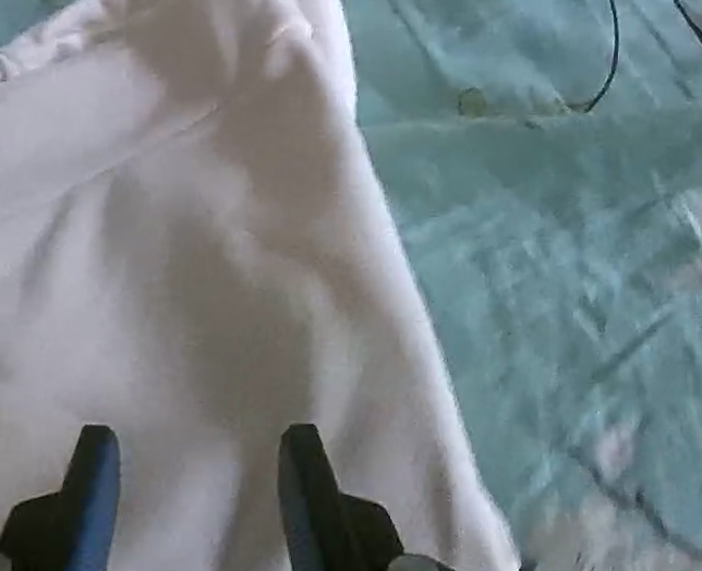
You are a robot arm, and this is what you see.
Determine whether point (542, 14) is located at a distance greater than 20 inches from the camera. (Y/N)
N.

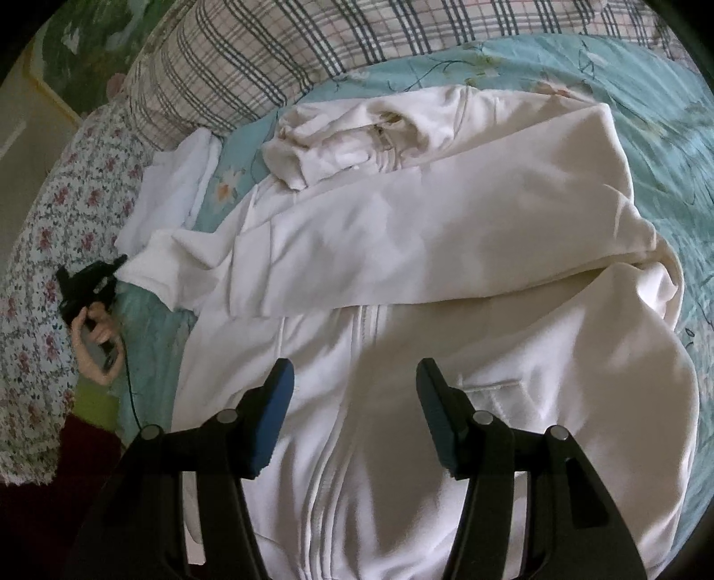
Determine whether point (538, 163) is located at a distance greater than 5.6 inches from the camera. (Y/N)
Y.

